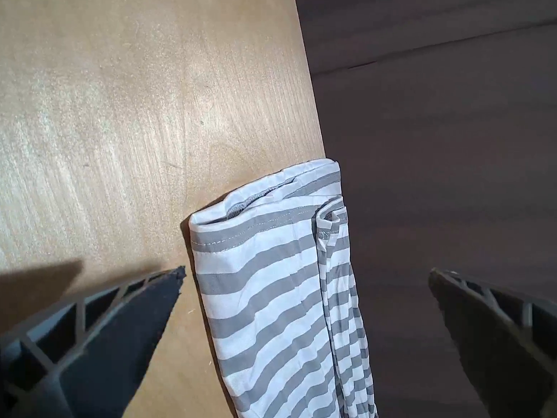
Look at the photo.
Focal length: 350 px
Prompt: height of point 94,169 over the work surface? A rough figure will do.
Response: 0 millimetres

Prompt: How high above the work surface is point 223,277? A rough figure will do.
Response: 17 millimetres

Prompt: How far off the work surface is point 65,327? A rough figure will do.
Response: 90 millimetres

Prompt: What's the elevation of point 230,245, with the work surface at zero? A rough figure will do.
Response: 22 millimetres

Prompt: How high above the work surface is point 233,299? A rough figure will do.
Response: 16 millimetres

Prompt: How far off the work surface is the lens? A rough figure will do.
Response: 175 millimetres

